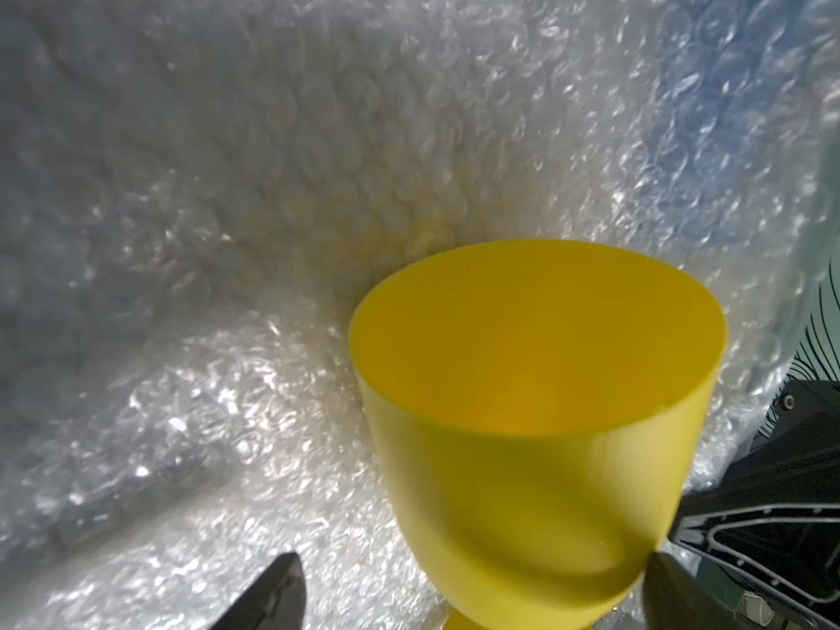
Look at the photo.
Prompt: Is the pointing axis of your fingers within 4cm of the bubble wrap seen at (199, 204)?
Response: No

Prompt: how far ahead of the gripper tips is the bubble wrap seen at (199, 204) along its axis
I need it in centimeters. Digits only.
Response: 2.4

